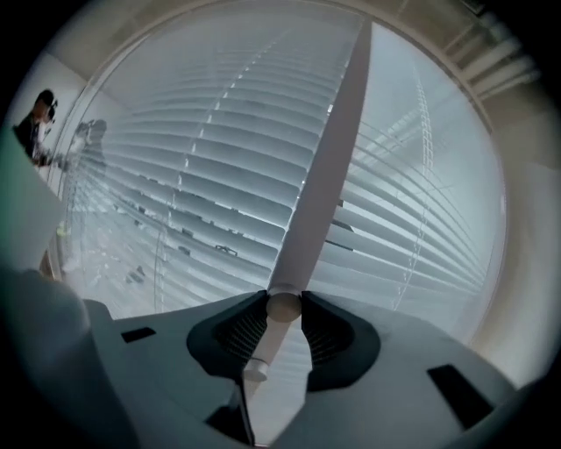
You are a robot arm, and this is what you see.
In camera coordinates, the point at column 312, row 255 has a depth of 11.1 cm.
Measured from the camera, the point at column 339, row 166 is 11.1 cm away.
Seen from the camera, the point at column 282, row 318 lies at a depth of 9.5 cm.
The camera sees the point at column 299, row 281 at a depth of 11.2 cm.
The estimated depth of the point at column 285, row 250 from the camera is 11.2 cm.
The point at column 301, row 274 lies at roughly 11.2 cm from the camera.
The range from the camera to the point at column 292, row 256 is 11.1 cm.
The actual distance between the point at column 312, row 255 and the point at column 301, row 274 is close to 2.0 cm.
